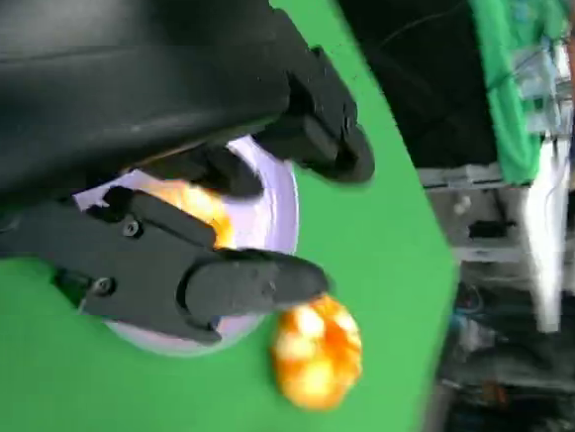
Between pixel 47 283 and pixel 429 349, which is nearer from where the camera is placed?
pixel 47 283

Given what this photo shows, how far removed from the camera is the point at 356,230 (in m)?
0.459

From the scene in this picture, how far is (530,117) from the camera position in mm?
854

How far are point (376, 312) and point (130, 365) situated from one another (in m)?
0.303

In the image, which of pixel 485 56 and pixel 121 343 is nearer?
pixel 121 343

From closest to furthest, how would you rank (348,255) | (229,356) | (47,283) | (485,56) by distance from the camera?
(47,283), (229,356), (348,255), (485,56)

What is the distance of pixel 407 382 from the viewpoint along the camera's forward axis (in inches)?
19.82

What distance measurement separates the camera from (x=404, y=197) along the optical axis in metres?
0.557

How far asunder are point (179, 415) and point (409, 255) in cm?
38.3

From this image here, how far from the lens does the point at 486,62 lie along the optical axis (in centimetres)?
77.8

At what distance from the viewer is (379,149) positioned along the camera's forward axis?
520 millimetres

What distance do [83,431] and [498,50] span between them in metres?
0.882

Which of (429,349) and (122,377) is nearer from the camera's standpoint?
(122,377)

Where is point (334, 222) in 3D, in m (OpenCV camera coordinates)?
(0.051, 0.007, 0.429)

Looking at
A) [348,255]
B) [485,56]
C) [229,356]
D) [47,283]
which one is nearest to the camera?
[47,283]

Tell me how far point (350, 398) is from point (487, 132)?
714 millimetres

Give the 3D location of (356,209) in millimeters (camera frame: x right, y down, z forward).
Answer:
(83, -8, 464)

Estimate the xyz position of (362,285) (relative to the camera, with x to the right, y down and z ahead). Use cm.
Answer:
(8.8, 8.2, 45.5)

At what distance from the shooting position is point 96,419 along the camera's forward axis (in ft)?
0.762

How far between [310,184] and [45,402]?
0.284 m

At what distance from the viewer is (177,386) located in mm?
272

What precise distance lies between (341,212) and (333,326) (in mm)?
137

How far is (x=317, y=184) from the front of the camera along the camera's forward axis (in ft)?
1.365
